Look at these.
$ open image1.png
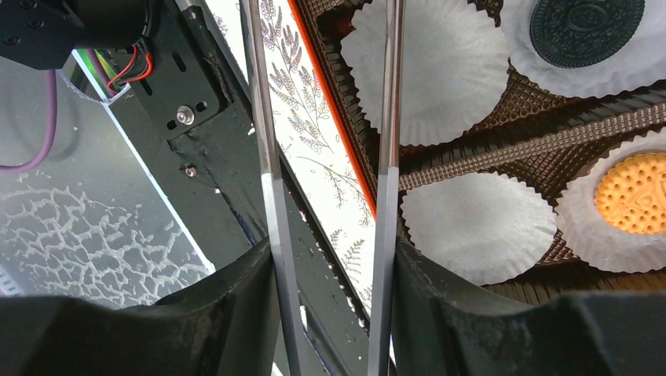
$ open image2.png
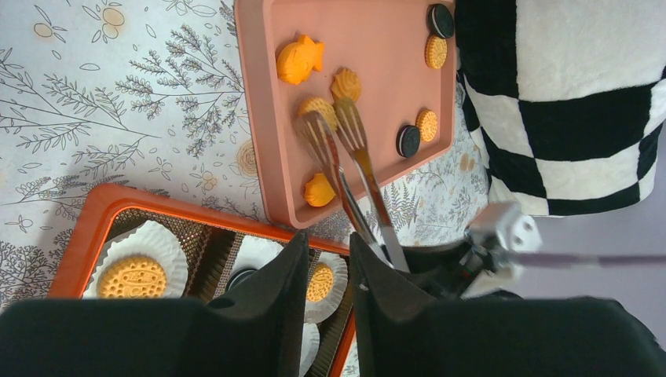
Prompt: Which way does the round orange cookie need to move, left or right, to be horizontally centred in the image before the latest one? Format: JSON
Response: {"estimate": "left"}

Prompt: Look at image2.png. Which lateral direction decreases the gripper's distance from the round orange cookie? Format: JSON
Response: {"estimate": "left"}

